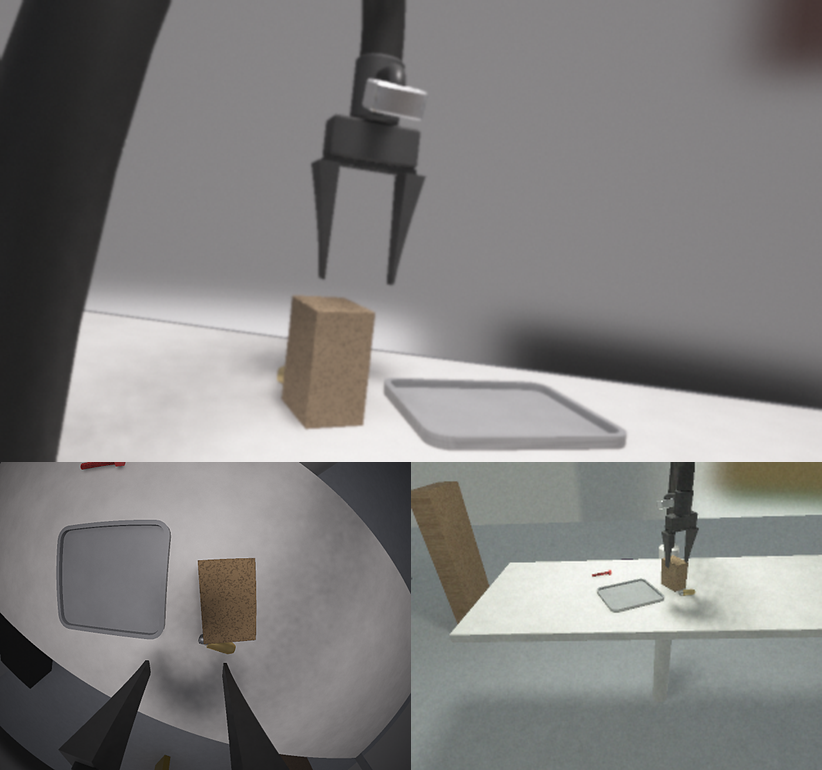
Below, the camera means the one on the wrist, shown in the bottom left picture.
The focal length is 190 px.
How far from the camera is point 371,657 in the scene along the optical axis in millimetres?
299

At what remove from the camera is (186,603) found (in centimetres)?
26.1

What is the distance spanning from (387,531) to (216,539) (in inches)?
79.68

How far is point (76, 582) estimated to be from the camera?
245 mm

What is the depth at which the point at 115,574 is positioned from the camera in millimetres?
245

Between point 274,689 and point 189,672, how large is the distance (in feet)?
0.505

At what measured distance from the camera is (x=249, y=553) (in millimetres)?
245

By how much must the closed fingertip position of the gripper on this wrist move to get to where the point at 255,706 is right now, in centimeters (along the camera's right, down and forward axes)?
(11.0, 11.9, 14.7)

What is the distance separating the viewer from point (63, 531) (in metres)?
0.214

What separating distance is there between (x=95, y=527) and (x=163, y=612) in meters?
0.166

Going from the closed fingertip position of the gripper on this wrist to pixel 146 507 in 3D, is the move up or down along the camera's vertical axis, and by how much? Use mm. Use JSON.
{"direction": "up", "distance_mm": 199}

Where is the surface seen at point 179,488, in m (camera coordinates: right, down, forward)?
(-0.035, -0.176, 0.218)

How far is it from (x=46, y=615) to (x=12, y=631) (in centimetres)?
130.2

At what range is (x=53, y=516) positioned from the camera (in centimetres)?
21.5

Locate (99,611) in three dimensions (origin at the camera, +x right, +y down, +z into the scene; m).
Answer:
(-0.163, -0.006, 0.258)

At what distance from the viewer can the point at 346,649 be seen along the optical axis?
29.0 centimetres

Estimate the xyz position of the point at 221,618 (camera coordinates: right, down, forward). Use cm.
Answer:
(1.4, 0.2, 16.8)

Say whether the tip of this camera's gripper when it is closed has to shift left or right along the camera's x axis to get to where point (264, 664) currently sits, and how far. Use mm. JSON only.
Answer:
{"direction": "right", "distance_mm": 114}

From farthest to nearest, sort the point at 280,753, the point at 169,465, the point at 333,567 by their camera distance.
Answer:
the point at 280,753, the point at 333,567, the point at 169,465

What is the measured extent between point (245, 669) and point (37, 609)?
1.299ft

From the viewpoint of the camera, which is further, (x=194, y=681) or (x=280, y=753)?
(x=280, y=753)

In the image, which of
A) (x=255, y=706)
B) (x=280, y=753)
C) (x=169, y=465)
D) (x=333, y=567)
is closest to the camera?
(x=169, y=465)

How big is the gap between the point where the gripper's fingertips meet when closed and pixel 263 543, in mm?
192

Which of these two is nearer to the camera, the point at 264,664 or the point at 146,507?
the point at 146,507

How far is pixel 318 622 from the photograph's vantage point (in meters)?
0.274

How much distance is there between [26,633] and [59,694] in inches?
70.15
